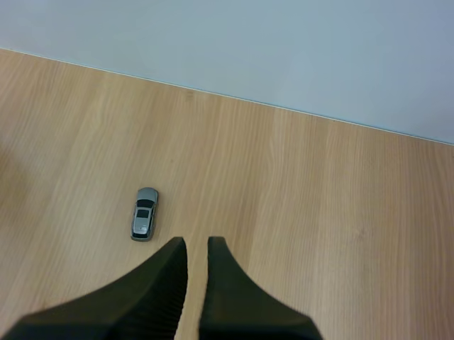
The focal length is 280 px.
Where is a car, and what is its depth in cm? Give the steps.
Position in the image: (142, 228)
Edges: (140, 241), (148, 188)
Apparent size = sqrt((148 - 140)^2 + (241 - 188)^2) = 54 px
Physical size ≈ 6.7 cm
Depth = focal length * physical size / apparent size = 280 * 6.7 / 54 = 34.7 cm
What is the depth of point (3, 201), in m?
0.349
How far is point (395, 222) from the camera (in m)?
0.377
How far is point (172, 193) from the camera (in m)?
0.369
